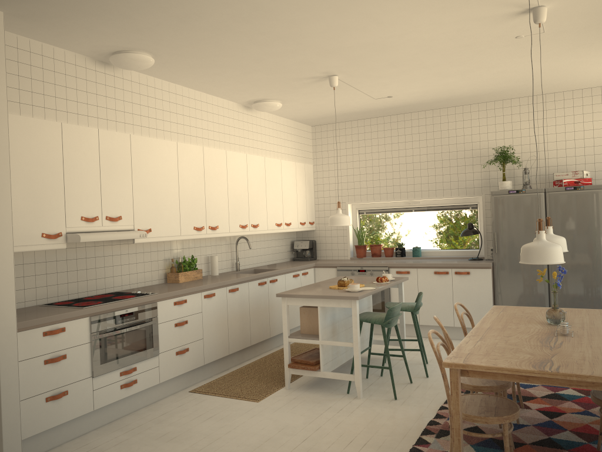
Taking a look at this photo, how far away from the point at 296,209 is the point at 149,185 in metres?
2.78

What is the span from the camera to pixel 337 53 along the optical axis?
4379mm

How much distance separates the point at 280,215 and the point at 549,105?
3529mm

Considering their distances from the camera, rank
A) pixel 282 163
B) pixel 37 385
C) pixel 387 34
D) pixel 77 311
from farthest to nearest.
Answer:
pixel 282 163, pixel 387 34, pixel 77 311, pixel 37 385

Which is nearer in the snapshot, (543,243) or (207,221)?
(543,243)

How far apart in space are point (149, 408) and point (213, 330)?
1.01 meters

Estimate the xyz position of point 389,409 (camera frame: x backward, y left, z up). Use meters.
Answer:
(-4.08, -0.69, -1.47)

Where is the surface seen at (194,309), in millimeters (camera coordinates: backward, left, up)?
(-4887, 1000, -821)

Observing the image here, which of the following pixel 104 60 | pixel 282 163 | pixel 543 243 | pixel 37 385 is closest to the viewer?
pixel 543 243

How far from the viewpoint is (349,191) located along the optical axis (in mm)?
7435

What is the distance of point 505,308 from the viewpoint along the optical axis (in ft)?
13.4

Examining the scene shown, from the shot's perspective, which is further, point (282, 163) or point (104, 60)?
point (282, 163)

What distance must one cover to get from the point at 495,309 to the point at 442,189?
3.00 meters

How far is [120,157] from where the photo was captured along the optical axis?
4.46m

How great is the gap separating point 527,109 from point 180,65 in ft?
13.7

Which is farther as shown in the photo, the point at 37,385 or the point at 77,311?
the point at 77,311

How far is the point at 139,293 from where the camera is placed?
14.8ft

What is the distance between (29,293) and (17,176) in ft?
3.18

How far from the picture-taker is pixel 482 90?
591 cm

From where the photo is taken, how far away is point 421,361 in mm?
5403

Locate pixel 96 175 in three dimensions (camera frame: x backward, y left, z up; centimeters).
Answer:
(-423, 166, 38)

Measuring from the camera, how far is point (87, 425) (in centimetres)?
387

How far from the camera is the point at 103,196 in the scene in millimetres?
4276
